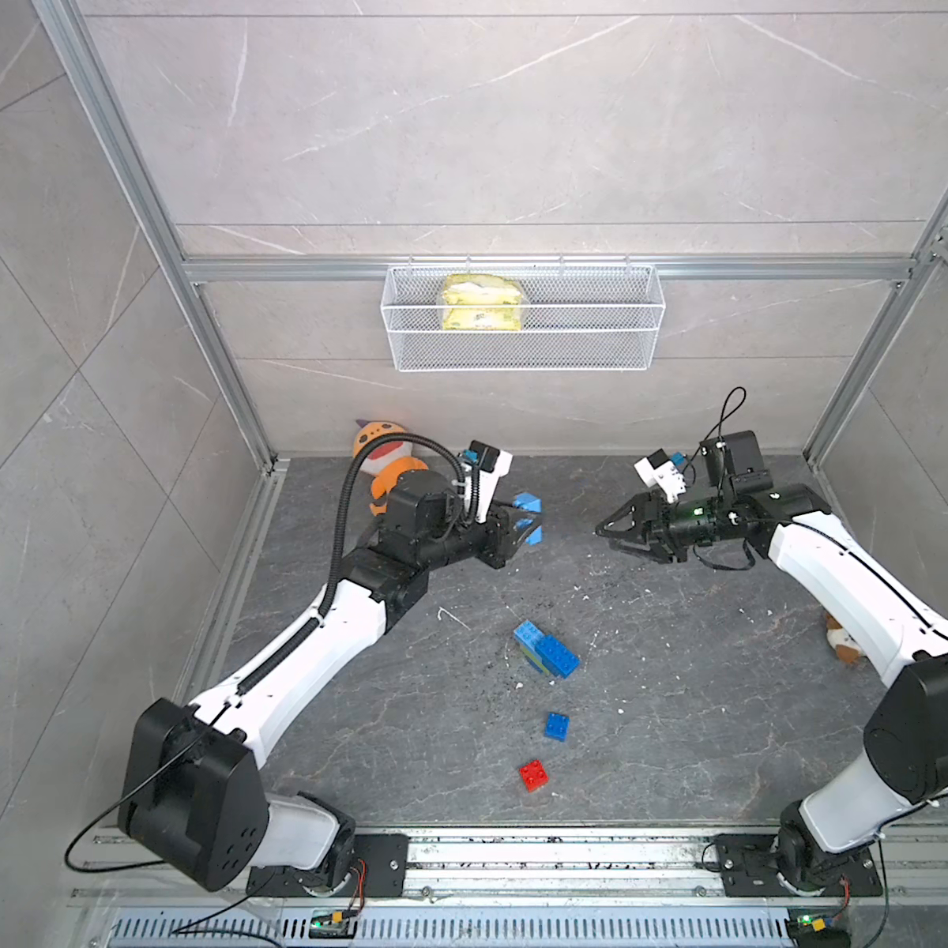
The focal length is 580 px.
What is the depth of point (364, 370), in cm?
110.2
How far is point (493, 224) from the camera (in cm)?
89.3
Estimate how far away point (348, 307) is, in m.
1.002
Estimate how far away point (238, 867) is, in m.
0.449
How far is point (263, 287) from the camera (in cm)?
97.9
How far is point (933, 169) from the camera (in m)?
0.839
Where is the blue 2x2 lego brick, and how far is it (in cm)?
(557, 727), 84.9 cm
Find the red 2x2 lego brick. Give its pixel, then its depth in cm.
(534, 774), 81.2 cm
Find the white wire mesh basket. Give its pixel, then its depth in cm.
(468, 319), 88.3 cm
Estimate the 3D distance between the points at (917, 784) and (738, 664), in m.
0.481
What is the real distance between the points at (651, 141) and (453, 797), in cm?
96.1
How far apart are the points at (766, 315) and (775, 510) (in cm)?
56.5
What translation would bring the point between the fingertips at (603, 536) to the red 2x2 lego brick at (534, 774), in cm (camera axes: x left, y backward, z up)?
9.5, -1.5, -33.6
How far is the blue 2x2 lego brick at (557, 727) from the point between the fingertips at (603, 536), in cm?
29.4
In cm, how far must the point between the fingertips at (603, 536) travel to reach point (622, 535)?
5.8
